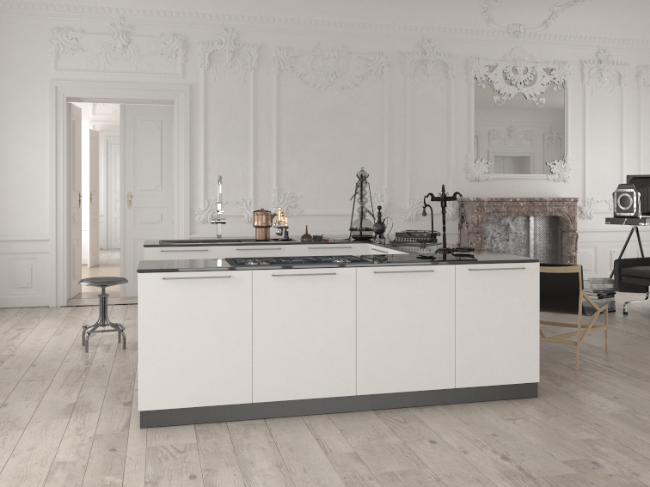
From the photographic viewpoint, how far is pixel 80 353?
20.9 ft

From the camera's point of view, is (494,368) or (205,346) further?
(494,368)

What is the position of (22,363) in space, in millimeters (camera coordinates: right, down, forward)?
(-2306, 913, 6013)

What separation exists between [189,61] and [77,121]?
1.75 m

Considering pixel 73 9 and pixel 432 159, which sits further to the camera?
pixel 432 159

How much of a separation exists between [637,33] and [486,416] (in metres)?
7.83

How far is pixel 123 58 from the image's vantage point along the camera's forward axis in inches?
351

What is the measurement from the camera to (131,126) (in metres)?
9.54

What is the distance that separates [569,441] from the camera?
4.03 m

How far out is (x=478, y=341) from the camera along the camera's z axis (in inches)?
187

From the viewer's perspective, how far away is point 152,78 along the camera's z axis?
9.01 m

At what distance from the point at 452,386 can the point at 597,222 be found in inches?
257

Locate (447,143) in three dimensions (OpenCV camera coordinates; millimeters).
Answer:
(1609, -1309, 9854)

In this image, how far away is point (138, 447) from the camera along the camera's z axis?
4.04 meters

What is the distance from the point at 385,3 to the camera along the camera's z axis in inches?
370

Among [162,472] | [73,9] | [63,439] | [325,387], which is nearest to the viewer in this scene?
[162,472]

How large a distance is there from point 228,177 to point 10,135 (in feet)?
8.13

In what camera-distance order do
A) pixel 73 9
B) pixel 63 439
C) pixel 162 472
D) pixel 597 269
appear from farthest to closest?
pixel 597 269, pixel 73 9, pixel 63 439, pixel 162 472

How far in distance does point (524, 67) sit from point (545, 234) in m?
2.29

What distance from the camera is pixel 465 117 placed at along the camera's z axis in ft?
32.4

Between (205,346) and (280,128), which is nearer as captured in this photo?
(205,346)

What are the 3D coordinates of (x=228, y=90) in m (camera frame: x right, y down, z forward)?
(-1.17, -1.86, 9.21)

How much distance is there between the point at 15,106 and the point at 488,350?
6.42m
